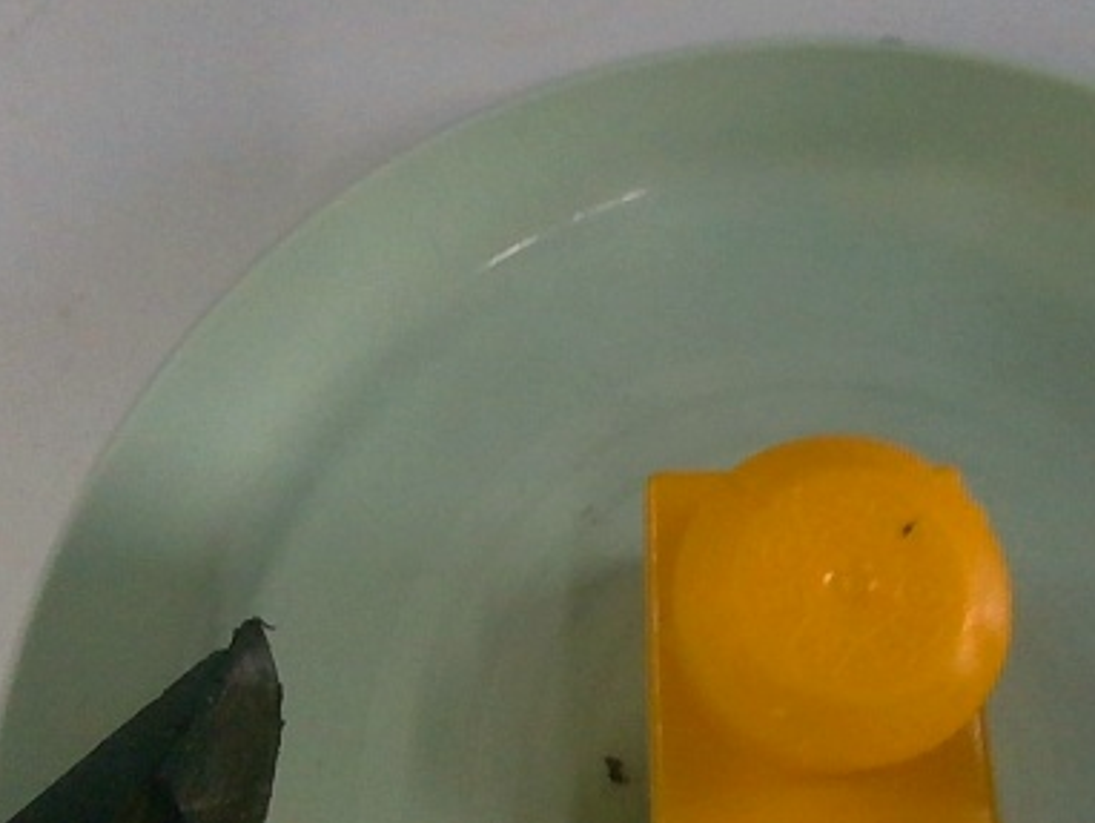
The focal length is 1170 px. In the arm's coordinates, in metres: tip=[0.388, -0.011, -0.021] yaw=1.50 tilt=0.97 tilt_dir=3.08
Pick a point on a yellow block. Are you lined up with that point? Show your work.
Yellow block: at (835, 784)
Where the gripper would land, going straight down: (742, 701)
Offset right in the picture ≈ 0.007 m
Offset up in the picture ≈ -0.008 m
Picture right, in the arm's axes = (cos(yaw), sin(yaw)) = (cos(1.50), sin(1.50)) = (0.071, 0.997)
Picture up, in the arm's axes = (-sin(yaw), cos(yaw)) = (-0.997, 0.071)
Move = offset right × picture right + offset up × picture up = 0.007 × (0.071, 0.997) + (-0.008) × (-0.997, 0.071) = (0.008, 0.006) m
New position = tip + move = (0.388, -0.011) + (0.008, 0.006) = (0.396, -0.005) m
Length of the move = √(0.008² + 0.006²) = 0.010 m
Lined up (within 0.02 m)? 0.010 < 0.02, so yes
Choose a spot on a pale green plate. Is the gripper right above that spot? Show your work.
Pale green plate: at (422, 377)
Where the gripper would land, going straight down: (742, 701)
Offset right in the picture ≈ -0.038 m
Offset up in the picture ≈ 0.050 m
Picture right, in the arm's axes = (cos(yaw), sin(yaw)) = (cos(1.50), sin(1.50)) = (0.071, 0.997)
Picture up, in the arm's axes = (-sin(yaw), cos(yaw)) = (-0.997, 0.071)
Move = offset right × picture right + offset up × picture up = -0.038 × (0.071, 0.997) + 0.050 × (-0.997, 0.071) = (-0.053, -0.034) m
New position = tip + move = (0.388, -0.011) + (-0.053, -0.034) = (0.335, -0.045) m
Length of the move = √((-0.053)² + (-0.034)²) = 0.063 m
Lined up (within 0.02 m)? 0.063 ≥ 0.02, so no
